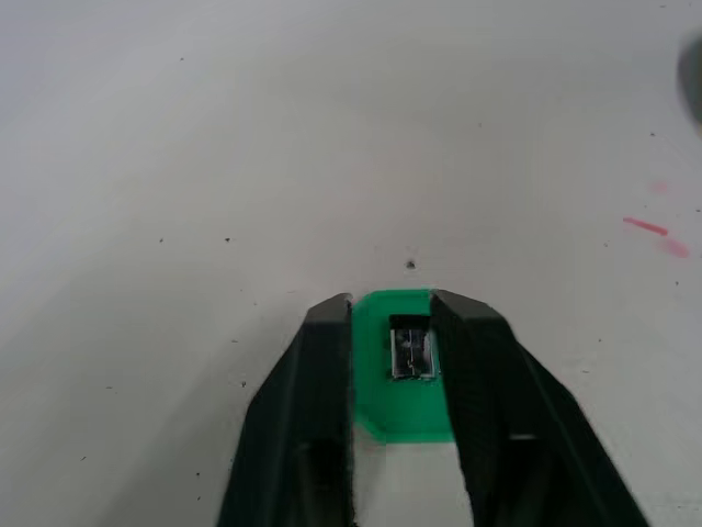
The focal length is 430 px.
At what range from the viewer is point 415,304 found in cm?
13.3

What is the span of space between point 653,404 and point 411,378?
68 mm

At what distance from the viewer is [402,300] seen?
0.135 m

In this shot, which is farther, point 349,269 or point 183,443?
point 349,269

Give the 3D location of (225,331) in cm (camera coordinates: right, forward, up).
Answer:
(-4.1, 14.2, -2.2)

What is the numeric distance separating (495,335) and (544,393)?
1.2 centimetres

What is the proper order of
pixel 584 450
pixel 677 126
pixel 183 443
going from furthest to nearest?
pixel 677 126 → pixel 183 443 → pixel 584 450

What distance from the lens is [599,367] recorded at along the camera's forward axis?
0.413ft

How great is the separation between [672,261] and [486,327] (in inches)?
4.50

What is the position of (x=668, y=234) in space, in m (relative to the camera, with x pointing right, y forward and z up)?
(0.116, 0.155, 0.011)

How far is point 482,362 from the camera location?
7.0 cm

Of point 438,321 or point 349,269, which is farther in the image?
point 349,269

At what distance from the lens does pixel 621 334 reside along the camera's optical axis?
0.434 ft

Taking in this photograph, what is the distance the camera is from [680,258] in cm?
14.8

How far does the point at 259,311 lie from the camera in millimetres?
145

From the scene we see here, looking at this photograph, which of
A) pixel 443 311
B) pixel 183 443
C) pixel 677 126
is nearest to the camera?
pixel 443 311

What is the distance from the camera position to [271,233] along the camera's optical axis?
6.50 inches

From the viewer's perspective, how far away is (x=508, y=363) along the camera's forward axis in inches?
2.74

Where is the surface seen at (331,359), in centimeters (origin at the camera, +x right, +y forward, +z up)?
(-0.3, 7.2, -1.6)

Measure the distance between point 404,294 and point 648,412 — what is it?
0.075 meters

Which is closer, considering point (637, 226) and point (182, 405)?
point (182, 405)
